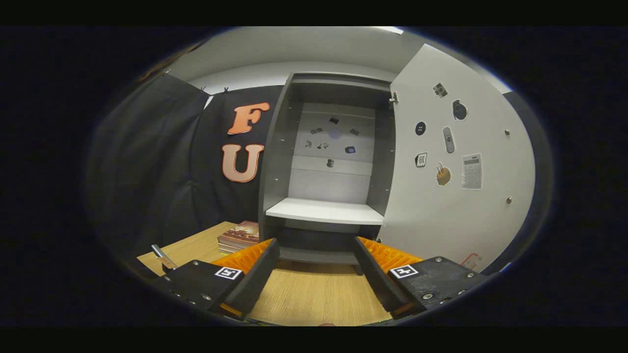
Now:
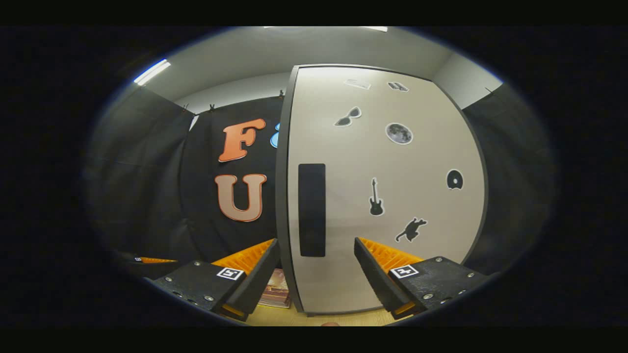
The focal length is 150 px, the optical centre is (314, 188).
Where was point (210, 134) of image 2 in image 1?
[222, 112]
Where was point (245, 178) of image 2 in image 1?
[247, 147]
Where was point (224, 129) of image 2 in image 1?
[235, 109]
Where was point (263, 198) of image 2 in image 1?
[259, 163]
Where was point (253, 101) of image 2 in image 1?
[261, 87]
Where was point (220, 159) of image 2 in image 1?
[228, 132]
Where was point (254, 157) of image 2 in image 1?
[257, 132]
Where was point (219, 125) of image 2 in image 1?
[231, 105]
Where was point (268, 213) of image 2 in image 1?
[261, 176]
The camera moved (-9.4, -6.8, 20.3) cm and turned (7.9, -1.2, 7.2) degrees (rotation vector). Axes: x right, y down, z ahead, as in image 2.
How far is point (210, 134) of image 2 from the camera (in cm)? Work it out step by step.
In image 1: (222, 112)
Lens distortion: too large to triangulate
Depth by eye ~ 74.3 cm
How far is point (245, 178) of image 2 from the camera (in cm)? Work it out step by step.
In image 1: (247, 147)
Lens distortion: too large to triangulate
Depth by eye ~ 76.7 cm
